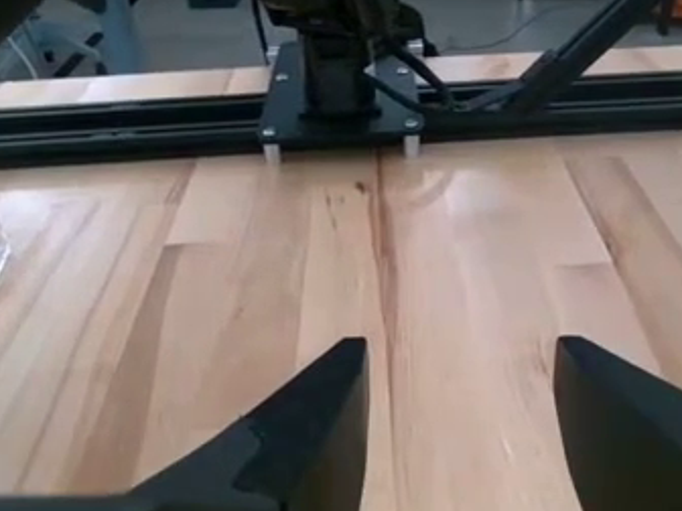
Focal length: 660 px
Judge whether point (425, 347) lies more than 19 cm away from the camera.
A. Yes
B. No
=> A. Yes
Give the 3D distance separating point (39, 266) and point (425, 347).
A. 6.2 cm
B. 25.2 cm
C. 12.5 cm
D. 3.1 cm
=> B. 25.2 cm
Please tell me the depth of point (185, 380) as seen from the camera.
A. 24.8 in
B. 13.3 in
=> B. 13.3 in
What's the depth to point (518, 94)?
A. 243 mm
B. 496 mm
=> B. 496 mm
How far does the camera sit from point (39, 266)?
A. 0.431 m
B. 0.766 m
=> A. 0.431 m
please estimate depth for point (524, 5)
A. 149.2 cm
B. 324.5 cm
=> B. 324.5 cm
